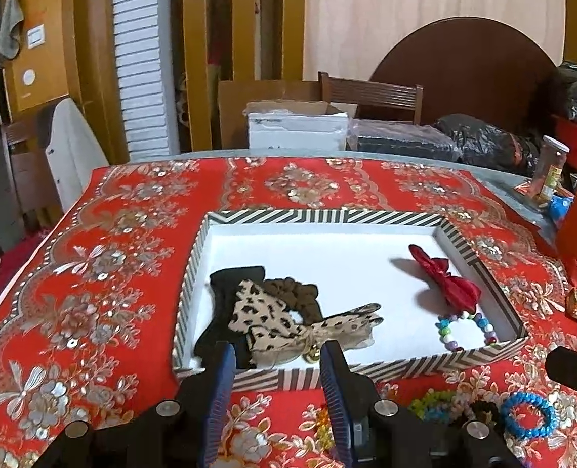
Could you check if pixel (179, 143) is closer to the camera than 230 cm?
yes
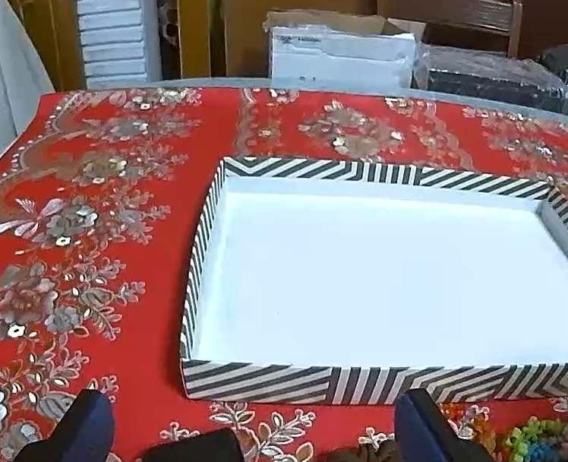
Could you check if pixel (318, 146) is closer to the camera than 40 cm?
no
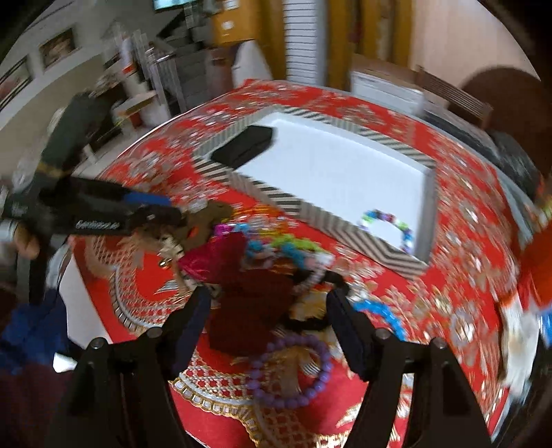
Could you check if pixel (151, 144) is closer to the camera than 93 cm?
yes
